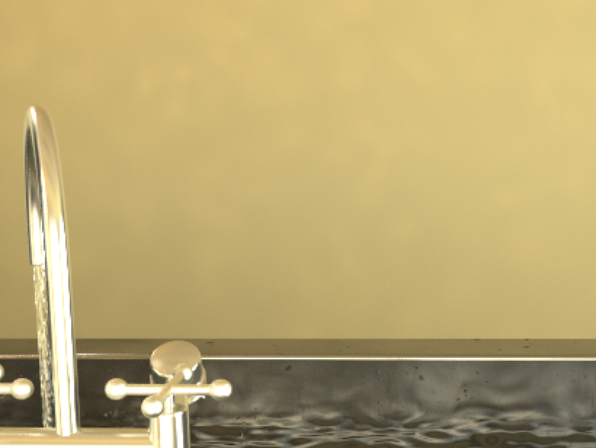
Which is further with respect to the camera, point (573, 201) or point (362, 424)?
point (573, 201)

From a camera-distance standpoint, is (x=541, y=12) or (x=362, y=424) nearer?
(x=362, y=424)

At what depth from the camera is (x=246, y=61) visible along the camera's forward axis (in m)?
4.35

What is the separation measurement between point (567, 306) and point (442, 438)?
2.48 m

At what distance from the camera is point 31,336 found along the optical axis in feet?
15.3

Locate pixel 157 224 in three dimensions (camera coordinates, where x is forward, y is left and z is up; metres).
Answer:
(4.50, 0.48, 0.00)

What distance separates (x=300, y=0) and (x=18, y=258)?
1.35 metres

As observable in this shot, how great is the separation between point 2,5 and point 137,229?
0.90 meters

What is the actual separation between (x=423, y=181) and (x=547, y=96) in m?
0.50

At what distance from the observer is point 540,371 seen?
1.92 m

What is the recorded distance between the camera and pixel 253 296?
14.7 feet

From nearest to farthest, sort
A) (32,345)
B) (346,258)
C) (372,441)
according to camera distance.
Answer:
(372,441) < (32,345) < (346,258)

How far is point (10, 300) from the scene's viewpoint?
183 inches

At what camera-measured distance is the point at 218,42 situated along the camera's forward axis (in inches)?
171

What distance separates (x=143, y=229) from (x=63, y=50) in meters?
0.67

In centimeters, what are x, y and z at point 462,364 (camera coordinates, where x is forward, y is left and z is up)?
(194, -25, -21)

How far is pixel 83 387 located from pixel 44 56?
8.55 feet

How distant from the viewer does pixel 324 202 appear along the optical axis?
4.39 m

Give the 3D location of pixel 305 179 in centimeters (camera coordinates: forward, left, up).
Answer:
(438, -3, 15)

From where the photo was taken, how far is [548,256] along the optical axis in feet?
14.1

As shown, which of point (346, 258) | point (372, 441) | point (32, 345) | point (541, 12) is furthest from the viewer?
point (346, 258)

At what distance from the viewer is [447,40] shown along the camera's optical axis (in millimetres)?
4213
